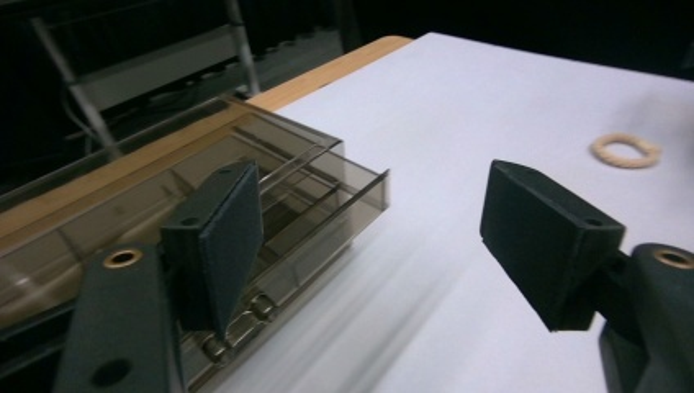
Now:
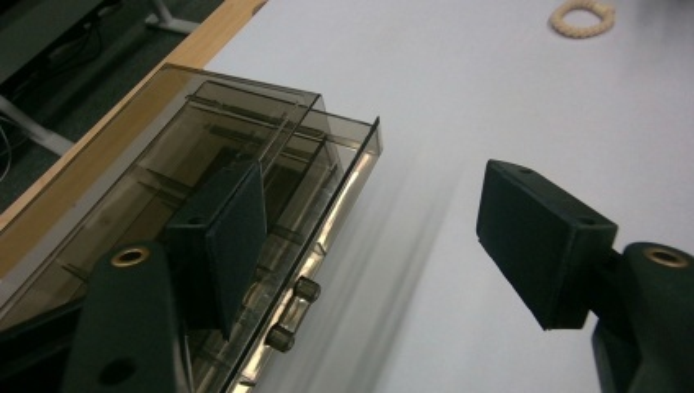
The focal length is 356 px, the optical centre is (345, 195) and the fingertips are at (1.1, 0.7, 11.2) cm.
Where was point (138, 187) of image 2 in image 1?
[160, 191]
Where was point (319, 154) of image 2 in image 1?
[327, 200]
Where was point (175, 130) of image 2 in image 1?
[210, 152]
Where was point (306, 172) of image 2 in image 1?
[305, 214]
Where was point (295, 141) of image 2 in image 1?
[308, 183]
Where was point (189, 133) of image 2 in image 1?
[220, 158]
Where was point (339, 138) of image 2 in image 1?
[352, 188]
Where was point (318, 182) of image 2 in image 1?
[313, 226]
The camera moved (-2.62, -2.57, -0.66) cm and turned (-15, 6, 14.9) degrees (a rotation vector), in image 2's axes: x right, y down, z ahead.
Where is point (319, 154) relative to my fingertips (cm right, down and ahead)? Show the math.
In image 1: (327, 200)
Lens distortion: small
Corrected for the turn = (327, 200) rotated by (15, -6, -14.9) degrees = (278, 115)
Shift in x = 278 - 319 = -41 px
Pixels from centre = 278 - 345 = -67 px
Depth = (focal length * move right - pixels from centre * move ahead) / shift = (356 * (-2.62) - (-67) * (-0.66)) / (-41) = (-932.72 - 44.22) / (-41) = -976.94 / (-41) = 23.8 cm
Right of the camera = (x - centre x) * depth / focal length = (319 - 345) * 23.8 / 356 = -1.7 cm
Down from the camera = (y - centre y) * depth / focal length = (154 - 195) * 23.8 / 356 = -2.7 cm
Offset = (right, down, depth) - fingertips = (-1.7, -2.7, 23.8) - (1.1, 0.7, 11.2) = (-2.8, -3.4, 12.6) cm
Would the fingertips close on that exact spot? no
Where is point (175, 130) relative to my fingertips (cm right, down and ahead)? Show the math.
In image 1: (210, 152)
Lens distortion: small
Corrected for the turn = (210, 152) rotated by (15, -6, -14.9) degrees = (136, 95)
Shift in x = 136 - 175 = -39 px
Pixels from centre = 136 - 345 = -209 px
Depth = (focal length * move right - pixels from centre * move ahead) / shift = (356 * (-2.62) - (-209) * (-0.66)) / (-39) = (-932.72 - 137.94) / (-39) = -1070.66 / (-39) = 27.5 cm
Right of the camera: about -13.2 cm
Down from the camera: about -5.1 cm
Offset = (right, down, depth) - fingertips = (-13.2, -5.1, 27.5) - (1.1, 0.7, 11.2) = (-14.3, -5.8, 16.3) cm
Would the fingertips close on that exact spot? no
